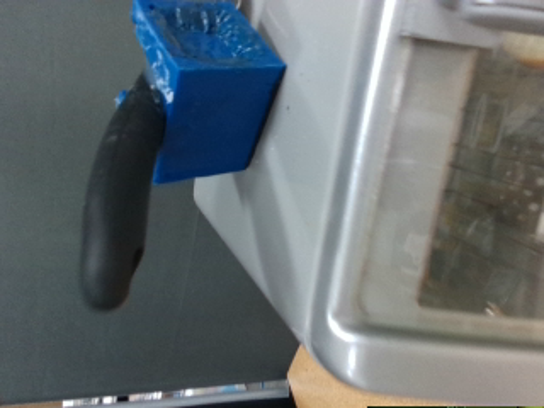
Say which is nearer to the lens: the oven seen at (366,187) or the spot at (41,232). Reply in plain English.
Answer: It looks like the oven seen at (366,187) is nearer.
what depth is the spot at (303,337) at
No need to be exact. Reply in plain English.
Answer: 159 millimeters, roughly.
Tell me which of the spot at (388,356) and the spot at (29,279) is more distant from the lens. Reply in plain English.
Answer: It's the spot at (29,279).
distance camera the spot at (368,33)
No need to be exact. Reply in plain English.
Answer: I'd say 130 millimeters.
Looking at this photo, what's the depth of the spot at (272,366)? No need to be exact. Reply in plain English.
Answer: The camera is 762 millimeters from the spot at (272,366).
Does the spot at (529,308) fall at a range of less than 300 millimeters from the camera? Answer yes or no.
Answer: yes
